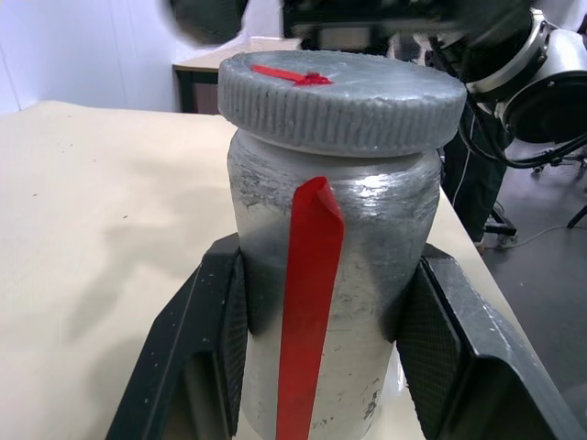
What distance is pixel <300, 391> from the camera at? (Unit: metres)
0.082
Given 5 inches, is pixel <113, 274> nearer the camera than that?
no
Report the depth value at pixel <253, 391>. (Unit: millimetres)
94
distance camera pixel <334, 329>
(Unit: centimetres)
7.3
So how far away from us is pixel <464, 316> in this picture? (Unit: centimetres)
6.2
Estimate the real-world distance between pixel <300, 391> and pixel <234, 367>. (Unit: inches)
0.8
